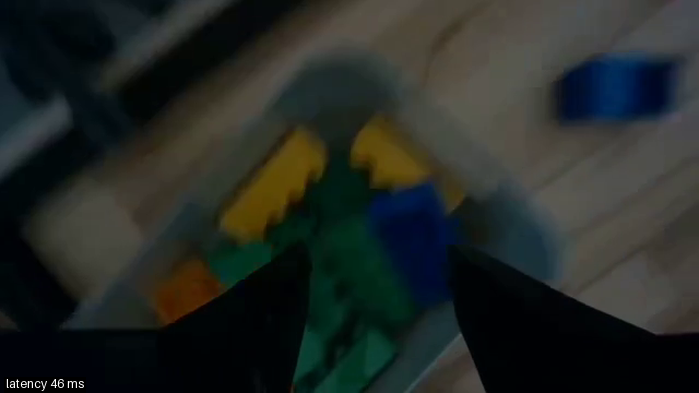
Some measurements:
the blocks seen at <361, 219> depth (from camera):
0.183 m.
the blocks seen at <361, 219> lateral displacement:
0.006 m left.
